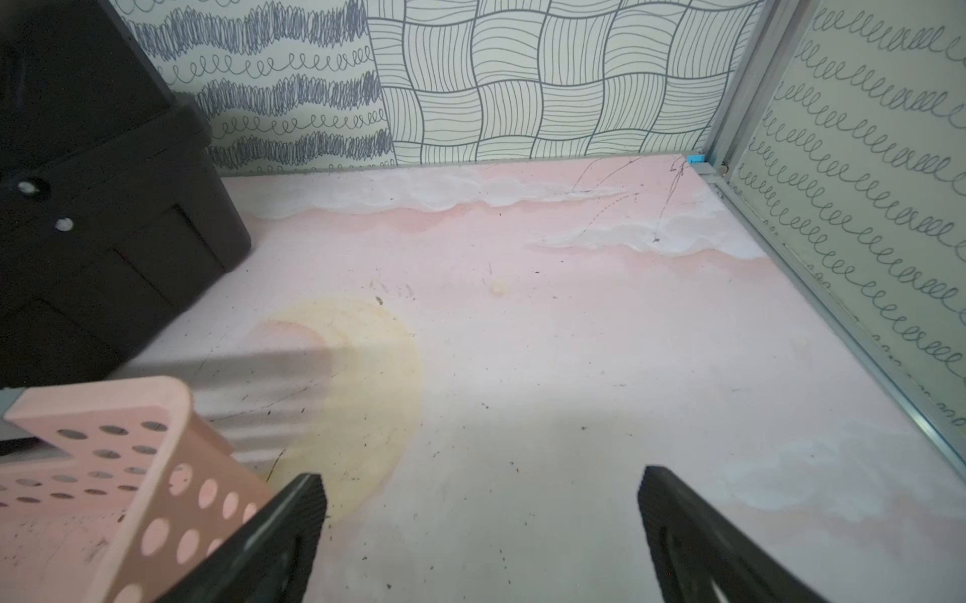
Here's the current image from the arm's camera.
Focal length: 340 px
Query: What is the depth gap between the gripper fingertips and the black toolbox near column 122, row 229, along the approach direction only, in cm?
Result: ~12.7cm
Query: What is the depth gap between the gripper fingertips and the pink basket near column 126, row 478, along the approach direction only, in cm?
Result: ~3.6cm
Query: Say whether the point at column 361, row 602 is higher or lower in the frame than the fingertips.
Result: Lower
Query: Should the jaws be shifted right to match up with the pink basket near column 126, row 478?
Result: Nope
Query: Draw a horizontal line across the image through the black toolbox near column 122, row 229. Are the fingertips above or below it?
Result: Below
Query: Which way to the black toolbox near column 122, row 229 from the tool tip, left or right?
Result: Left
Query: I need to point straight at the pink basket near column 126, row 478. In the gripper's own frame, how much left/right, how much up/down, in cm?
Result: Left by 15.7cm, down by 4.7cm
